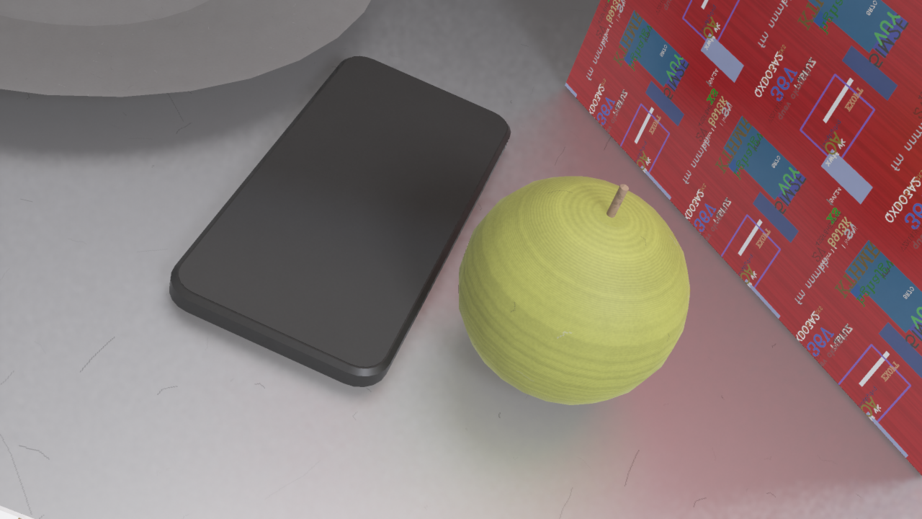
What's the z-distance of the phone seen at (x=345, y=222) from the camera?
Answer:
348 mm.
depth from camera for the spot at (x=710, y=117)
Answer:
388 mm.
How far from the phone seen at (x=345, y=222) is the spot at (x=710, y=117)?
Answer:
136 mm.
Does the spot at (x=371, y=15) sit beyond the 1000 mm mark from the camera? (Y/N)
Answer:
N.
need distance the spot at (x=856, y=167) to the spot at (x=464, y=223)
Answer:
126 mm.
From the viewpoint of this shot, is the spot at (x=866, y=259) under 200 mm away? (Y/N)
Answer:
N.
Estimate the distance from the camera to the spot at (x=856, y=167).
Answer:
344 mm.
